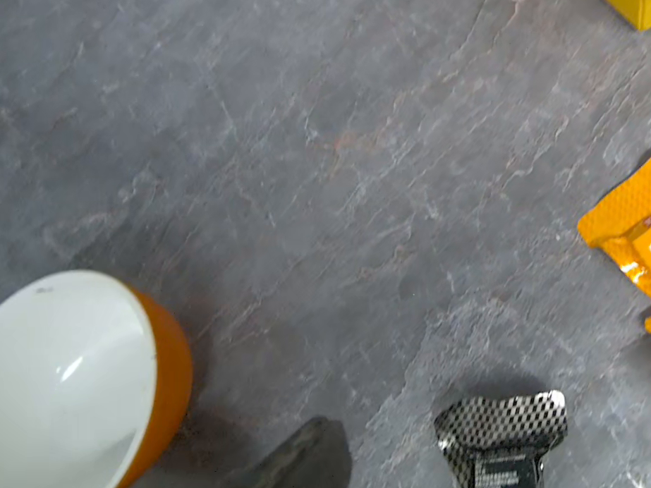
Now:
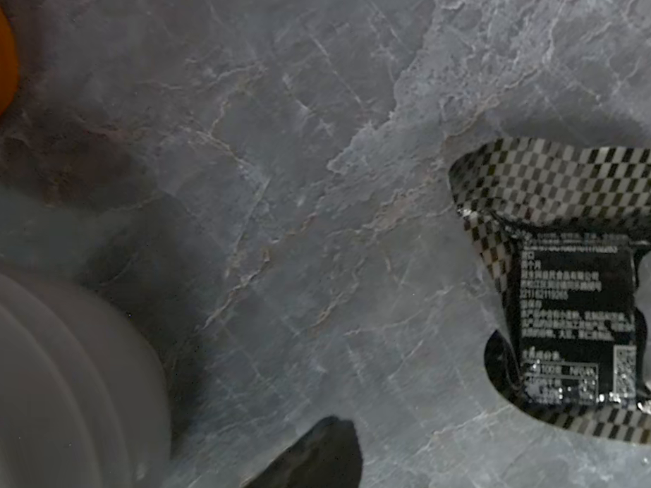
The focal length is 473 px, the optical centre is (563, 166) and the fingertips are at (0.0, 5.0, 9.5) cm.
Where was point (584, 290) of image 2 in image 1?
[509, 484]
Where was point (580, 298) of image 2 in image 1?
out of view
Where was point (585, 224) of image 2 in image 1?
[508, 443]
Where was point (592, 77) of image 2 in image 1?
[510, 355]
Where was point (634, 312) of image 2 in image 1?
out of view
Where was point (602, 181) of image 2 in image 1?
[513, 417]
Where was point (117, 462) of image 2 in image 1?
out of view
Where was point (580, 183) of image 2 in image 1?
[502, 420]
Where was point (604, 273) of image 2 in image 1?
[519, 472]
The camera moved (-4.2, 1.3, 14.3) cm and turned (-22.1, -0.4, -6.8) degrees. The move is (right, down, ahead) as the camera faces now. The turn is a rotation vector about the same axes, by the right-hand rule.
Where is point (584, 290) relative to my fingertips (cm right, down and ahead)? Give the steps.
In image 1: (509, 484)
Lens distortion: small
Corrected for the turn = (509, 484) rotated by (22.1, 0.4, 6.8) degrees = (498, 258)
Shift in x = 498 - 584 = -86 px
Pixels from centre = 498 - 563 = -65 px
Depth = (focal length * move right - pixels from centre * move ahead) / shift = (473 * (-4.2) - (-65) * 14.3) / (-86) = (-1986.6 - (-929.5)) / (-86) = -1057.1 / (-86) = 12.3 cm
Right of the camera ≈ 0.5 cm
Down from the camera ≈ 3.0 cm
Offset = (right, down, depth) - fingertips = (0.5, 3.0, 12.3) - (0.0, 5.0, 9.5) = (0.5, -2.0, 2.8) cm
Between the fingers? no
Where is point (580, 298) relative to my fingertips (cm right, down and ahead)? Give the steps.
In image 1: out of view, so can't triangulate
Depth ≈ 12.8 cm
Right of the camera ≈ 0.4 cm
Down from the camera ≈ 3.3 cm
Offset = (right, down, depth) - fingertips = (0.4, 3.3, 12.8) - (0.0, 5.0, 9.5) = (0.4, -1.7, 3.3) cm
Between the fingers? no
